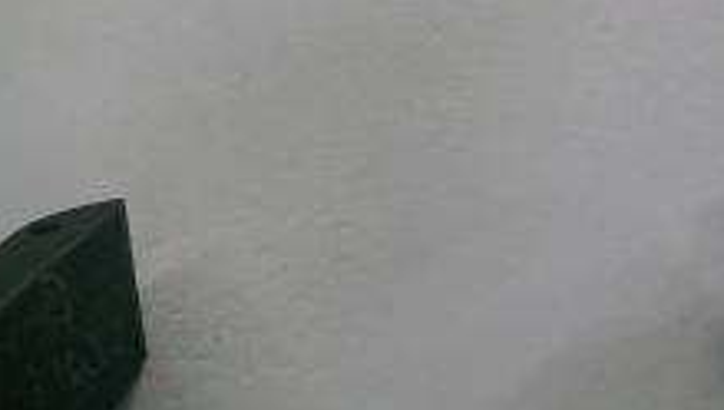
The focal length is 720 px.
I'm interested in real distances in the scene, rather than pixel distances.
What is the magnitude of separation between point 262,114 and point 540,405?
6.3cm

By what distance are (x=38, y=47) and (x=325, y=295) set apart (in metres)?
0.067

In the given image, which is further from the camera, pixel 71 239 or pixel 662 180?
pixel 662 180

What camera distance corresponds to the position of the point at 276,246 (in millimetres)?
107

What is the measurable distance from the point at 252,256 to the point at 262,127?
0.023 meters

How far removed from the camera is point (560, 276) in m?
0.103

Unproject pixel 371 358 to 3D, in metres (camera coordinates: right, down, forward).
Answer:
(0.001, 0.021, 0.098)

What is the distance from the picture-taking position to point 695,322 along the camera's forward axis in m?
0.099

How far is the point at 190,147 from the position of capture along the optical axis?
0.116 meters

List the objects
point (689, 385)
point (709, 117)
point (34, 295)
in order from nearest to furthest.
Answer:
point (34, 295) < point (689, 385) < point (709, 117)

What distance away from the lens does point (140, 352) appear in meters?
0.098

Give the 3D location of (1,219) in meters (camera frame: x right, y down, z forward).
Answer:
(-0.054, 0.002, 0.111)

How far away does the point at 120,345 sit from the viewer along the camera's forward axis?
0.287ft

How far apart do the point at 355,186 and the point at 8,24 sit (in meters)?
0.068

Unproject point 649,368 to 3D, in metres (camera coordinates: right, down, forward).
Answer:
(0.040, 0.023, 0.096)

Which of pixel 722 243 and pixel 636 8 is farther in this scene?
pixel 636 8

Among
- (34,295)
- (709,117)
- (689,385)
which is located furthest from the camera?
(709,117)

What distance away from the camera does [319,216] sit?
109 millimetres

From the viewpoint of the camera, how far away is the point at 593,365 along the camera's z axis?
3.80 inches

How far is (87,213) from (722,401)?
0.282ft

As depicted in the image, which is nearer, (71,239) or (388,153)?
(71,239)

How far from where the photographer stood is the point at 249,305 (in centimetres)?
10.3
